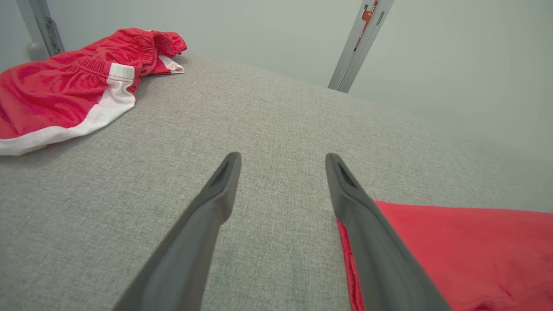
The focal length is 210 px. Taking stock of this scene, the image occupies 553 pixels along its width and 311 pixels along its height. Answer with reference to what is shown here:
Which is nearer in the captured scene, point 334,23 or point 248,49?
point 334,23

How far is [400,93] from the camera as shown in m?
0.703

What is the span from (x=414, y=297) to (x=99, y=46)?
0.379 metres

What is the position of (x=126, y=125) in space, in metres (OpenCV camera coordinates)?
(-0.151, -0.023, 0.210)

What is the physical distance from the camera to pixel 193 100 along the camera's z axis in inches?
10.36

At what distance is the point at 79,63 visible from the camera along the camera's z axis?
218 mm

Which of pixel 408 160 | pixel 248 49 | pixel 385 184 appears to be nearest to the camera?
pixel 385 184

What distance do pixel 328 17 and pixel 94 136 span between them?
2.061ft

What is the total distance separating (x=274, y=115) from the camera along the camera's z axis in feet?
0.898

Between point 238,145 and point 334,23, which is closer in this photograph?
point 238,145

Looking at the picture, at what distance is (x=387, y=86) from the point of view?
0.696 meters

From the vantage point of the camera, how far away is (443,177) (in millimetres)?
258

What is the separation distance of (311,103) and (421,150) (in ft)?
0.560

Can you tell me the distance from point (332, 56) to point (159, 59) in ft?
1.704

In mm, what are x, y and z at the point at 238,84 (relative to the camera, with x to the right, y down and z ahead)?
(-56, -97, 320)

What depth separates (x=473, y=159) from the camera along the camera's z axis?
0.318 metres

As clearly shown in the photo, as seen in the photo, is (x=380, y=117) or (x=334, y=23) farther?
(x=334, y=23)

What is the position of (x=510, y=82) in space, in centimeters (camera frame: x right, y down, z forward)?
(74.5, -20.9, 62.6)

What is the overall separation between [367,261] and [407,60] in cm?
75.2

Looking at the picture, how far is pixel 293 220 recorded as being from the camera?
0.173 metres

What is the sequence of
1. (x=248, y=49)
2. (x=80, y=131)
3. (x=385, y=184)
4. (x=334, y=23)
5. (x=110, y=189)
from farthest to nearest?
(x=248, y=49), (x=334, y=23), (x=385, y=184), (x=80, y=131), (x=110, y=189)

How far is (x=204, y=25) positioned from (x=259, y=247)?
703 millimetres

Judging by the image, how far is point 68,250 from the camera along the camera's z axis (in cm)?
12.6
